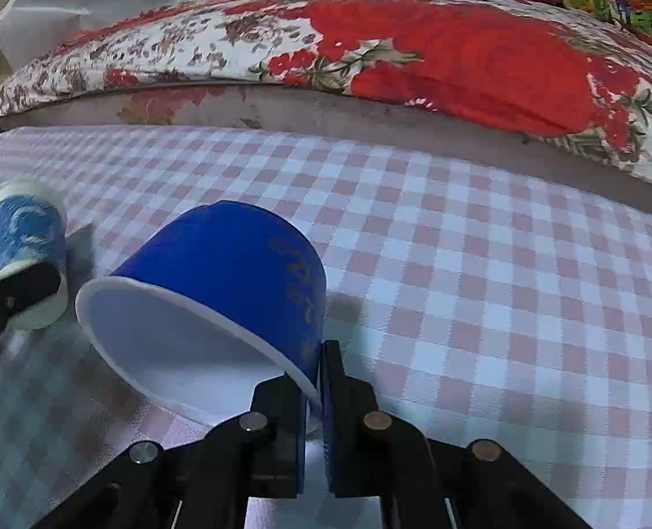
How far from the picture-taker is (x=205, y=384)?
0.135 m

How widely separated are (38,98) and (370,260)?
0.611 m

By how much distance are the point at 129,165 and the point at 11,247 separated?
0.160 meters

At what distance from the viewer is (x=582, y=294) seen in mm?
156

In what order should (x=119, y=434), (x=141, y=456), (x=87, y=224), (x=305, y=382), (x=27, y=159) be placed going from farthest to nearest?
(x=27, y=159) > (x=87, y=224) > (x=119, y=434) > (x=305, y=382) > (x=141, y=456)

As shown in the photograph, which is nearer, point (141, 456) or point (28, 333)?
point (141, 456)

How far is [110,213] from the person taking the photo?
23.9 centimetres

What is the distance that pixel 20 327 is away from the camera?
15.8 cm

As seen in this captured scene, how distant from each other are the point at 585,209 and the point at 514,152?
72 mm

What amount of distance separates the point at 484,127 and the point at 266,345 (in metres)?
0.241

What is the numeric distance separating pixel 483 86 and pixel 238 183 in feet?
0.656

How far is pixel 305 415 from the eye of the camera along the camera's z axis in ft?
0.293

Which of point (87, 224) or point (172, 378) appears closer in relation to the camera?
point (172, 378)

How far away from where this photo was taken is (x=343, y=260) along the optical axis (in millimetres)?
188

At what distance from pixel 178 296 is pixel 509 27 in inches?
13.13

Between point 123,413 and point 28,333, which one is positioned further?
point 28,333

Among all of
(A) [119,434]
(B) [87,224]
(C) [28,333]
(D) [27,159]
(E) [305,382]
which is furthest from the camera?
(D) [27,159]

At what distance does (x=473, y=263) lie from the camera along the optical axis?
0.583 ft

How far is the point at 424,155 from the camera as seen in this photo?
0.802ft

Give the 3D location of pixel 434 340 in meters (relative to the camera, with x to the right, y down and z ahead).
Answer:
(0.049, 0.034, 0.152)

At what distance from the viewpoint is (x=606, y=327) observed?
0.461 feet

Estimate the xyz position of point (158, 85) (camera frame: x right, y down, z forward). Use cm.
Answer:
(-18.3, -19.7, 32.1)

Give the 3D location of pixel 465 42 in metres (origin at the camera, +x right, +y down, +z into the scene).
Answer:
(0.117, -0.181, 0.232)
